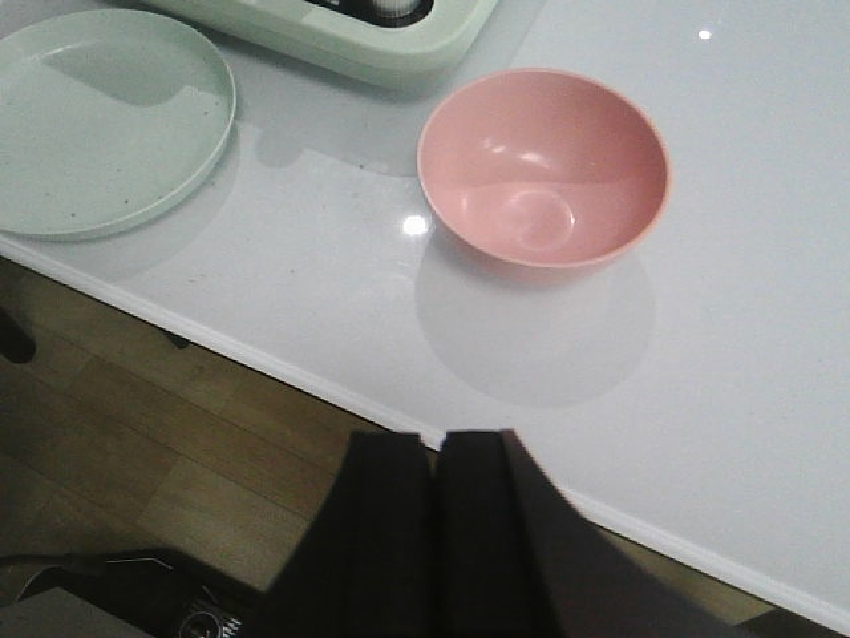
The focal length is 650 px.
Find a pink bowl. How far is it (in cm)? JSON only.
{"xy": [545, 169], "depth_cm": 40.7}
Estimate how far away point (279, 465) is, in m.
1.105
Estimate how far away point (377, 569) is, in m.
0.076
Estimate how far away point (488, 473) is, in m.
0.098
